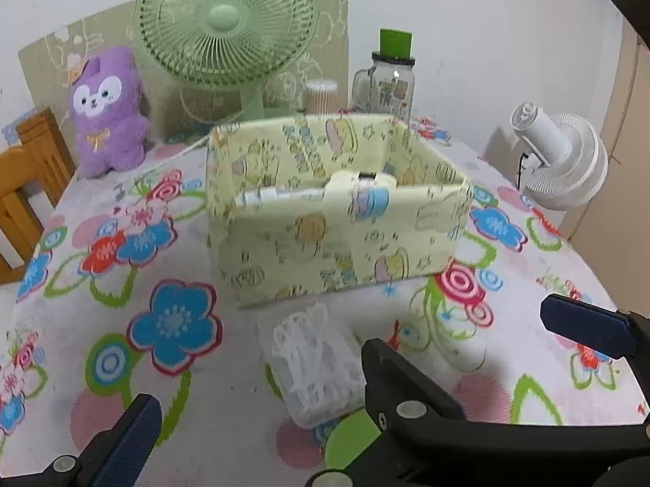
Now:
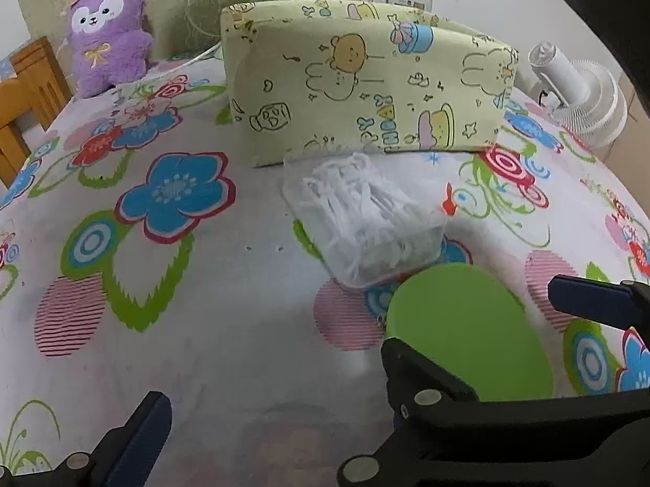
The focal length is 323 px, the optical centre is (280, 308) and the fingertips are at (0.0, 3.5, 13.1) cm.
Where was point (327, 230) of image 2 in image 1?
[289, 377]
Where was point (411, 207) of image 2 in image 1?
[351, 366]
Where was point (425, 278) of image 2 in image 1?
[357, 418]
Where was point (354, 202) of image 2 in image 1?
[309, 358]
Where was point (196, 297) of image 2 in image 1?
[195, 426]
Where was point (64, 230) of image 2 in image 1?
[84, 345]
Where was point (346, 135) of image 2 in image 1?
[312, 284]
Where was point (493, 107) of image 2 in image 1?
[447, 240]
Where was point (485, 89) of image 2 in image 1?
[439, 229]
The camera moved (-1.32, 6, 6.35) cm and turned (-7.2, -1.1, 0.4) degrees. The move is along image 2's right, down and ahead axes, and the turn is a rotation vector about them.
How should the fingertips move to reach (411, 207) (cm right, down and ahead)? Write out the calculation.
In image 1: (351, 366)
Lens distortion: too large to triangulate
Estimated depth ~ 14.4 cm
Right of the camera ~ 6.5 cm
Down from the camera ~ -5.0 cm
From the fingertips = (right, down, depth) - fingertips = (6.5, -5.0, 14.4) - (0.0, 3.5, 13.1) = (6.5, -8.5, 1.3) cm
If I closed now, would that point be between the fingertips? no
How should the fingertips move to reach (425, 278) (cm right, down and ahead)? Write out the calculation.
In image 1: (357, 418)
Lens distortion: too large to triangulate
Estimated depth ~ 14.1 cm
Right of the camera ~ 6.8 cm
Down from the camera ~ -1.4 cm
From the fingertips = (right, down, depth) - fingertips = (6.8, -1.4, 14.1) - (0.0, 3.5, 13.1) = (6.8, -4.9, 1.0) cm
If I closed now, would that point be between the fingertips? no
